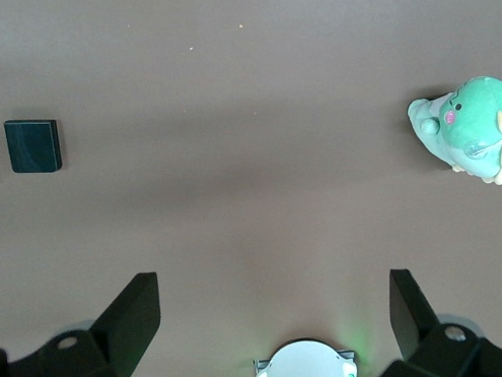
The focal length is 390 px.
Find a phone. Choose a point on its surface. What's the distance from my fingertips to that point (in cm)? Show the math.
Where the fingertips would meet: at (274, 277), depth ≈ 16.4 cm
Phone: at (33, 145), depth ≈ 61.3 cm
Forward = object depth - fingertip depth = 61.3 - 16.4 = 44.9 cm
Right of the fingertips ≈ -40.9 cm
Down from the fingertips ≈ -4.2 cm
Total distance = √(forward² + right² + down²) = √(44.9² + (-40.9)² + (-4.2)²) = 60.9 cm
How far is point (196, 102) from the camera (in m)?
0.618
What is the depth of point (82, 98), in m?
0.612
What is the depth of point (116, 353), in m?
0.116
